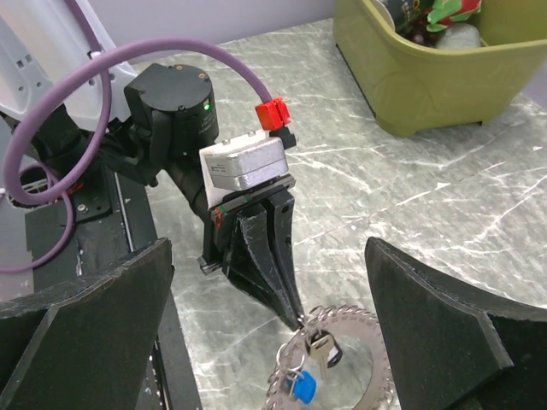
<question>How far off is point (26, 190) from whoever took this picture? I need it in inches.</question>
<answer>19.5 in.</answer>
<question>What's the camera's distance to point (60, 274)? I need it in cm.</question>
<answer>42.3 cm.</answer>
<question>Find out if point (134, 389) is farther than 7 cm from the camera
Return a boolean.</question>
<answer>True</answer>
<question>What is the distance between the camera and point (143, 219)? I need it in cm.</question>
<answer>47.8 cm.</answer>
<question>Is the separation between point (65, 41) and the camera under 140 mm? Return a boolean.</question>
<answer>False</answer>
